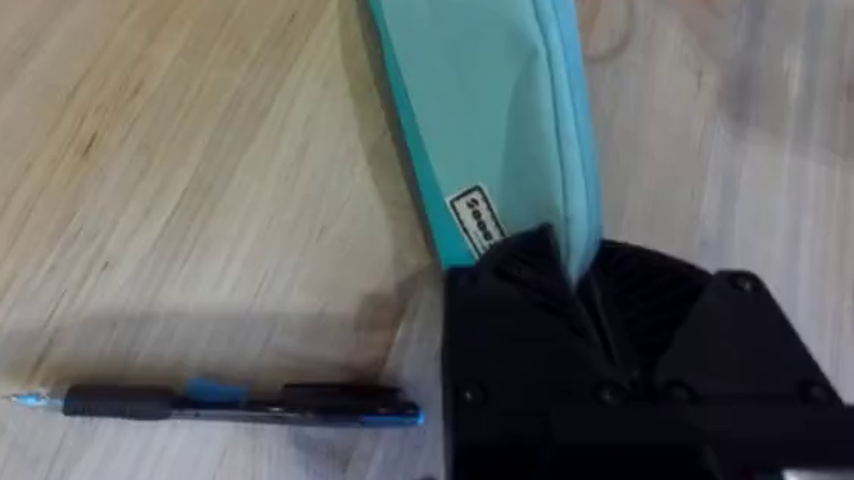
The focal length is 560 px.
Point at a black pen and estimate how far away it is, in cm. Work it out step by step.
Pixel: (357, 405)
Edges: (6, 396), (418, 407)
Size in the image = √((418 - 6)² + (407 - 396)²) = 412 px
True size ≈ 14.8 cm
Distance = focal length · true size / size in the image = 560 · 14.8 / 412 = 20.1 cm
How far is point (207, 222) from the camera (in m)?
0.23
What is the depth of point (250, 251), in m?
0.23
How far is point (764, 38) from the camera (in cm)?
37.8
